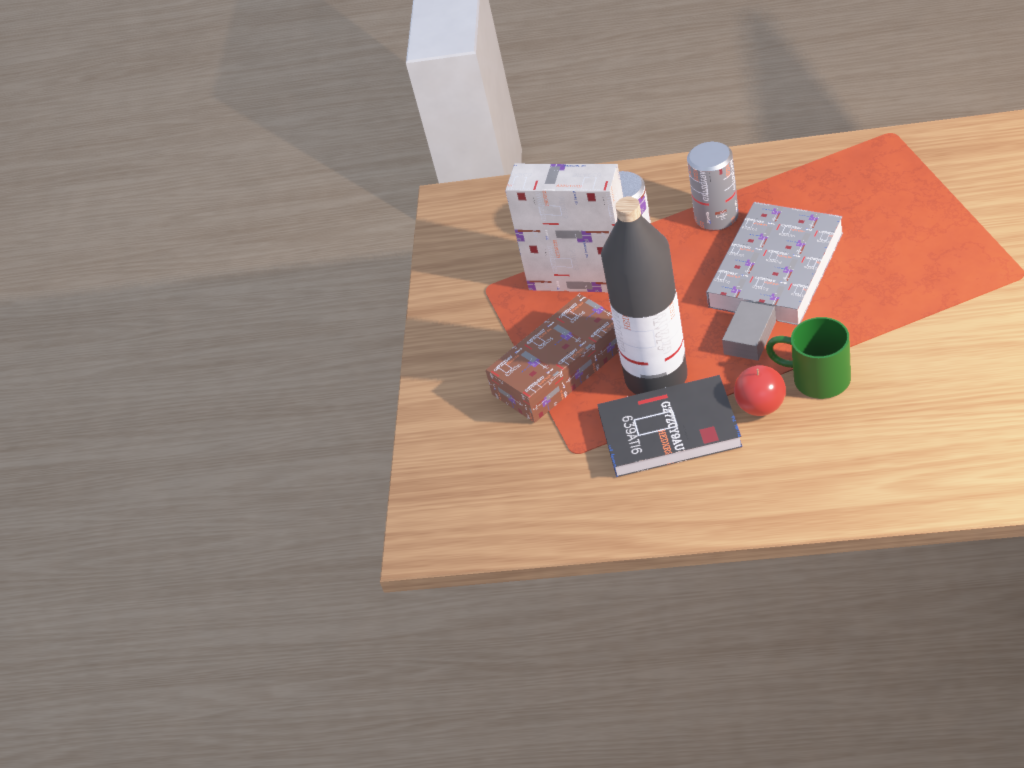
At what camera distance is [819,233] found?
2.297m

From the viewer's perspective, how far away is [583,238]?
7.443ft

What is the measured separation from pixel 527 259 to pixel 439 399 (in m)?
0.248

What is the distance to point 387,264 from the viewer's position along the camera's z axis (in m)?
3.800

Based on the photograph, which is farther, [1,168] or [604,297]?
[1,168]

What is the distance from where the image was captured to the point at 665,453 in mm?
2082

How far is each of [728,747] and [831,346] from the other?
0.919 m

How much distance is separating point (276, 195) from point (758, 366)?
2205 millimetres

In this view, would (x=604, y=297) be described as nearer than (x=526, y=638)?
Yes

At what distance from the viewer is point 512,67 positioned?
4.255m

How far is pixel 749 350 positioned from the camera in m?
2.184

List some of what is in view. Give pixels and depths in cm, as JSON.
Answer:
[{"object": "can", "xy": [713, 185], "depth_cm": 232.1}]

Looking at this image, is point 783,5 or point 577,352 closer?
point 577,352

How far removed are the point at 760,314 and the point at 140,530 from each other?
5.442ft

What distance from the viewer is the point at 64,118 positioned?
4.474 metres

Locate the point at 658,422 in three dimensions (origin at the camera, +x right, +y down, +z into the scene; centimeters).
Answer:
(19.4, 5.1, 212.0)

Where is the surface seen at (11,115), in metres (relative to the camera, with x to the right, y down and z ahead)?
(-1.420, -0.762, 4.533)

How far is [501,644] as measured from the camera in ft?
9.838
